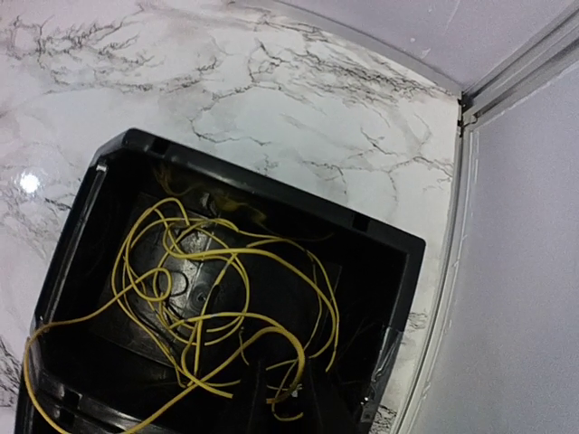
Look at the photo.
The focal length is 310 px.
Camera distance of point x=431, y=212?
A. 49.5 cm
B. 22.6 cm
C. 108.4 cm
B.

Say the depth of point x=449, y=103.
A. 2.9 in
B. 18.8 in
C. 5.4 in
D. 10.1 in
D.

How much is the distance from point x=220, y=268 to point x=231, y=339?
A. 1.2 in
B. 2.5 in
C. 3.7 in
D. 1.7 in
D.

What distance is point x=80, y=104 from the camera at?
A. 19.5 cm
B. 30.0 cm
A.

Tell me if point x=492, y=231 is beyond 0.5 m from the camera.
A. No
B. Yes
A.

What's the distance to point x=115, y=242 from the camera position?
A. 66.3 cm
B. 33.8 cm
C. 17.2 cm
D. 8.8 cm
C.

